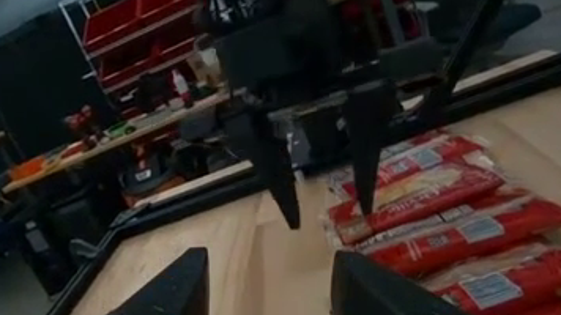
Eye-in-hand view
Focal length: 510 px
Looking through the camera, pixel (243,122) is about 35.9 cm away.
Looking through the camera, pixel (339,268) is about 9.9 cm away.
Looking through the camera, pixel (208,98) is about 310.5 cm away.
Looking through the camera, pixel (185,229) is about 75.5 cm away.
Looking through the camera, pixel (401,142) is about 74.4 cm away.
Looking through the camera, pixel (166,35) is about 406.8 cm away.
